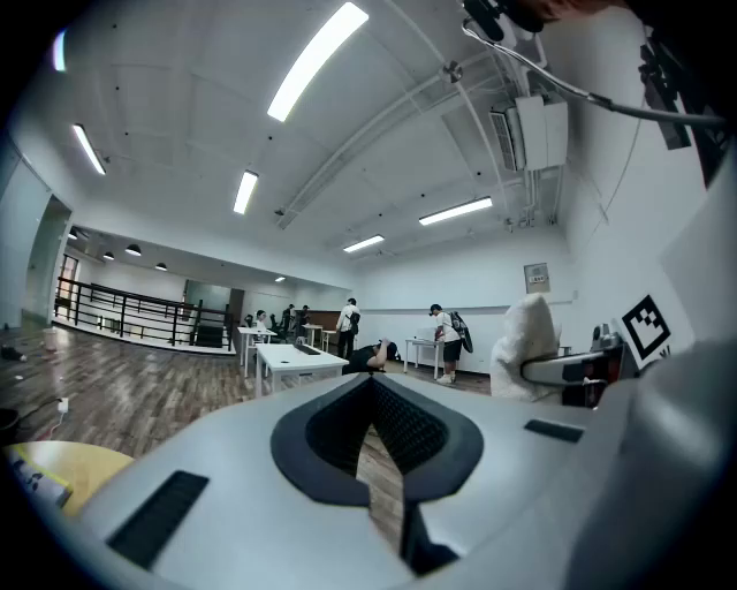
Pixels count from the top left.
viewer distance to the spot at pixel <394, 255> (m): 4.91
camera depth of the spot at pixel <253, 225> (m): 3.78
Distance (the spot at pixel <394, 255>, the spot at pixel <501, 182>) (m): 3.29
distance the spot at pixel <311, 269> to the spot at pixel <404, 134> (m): 4.05
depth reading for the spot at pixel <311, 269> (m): 4.94
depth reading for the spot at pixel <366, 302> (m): 5.56
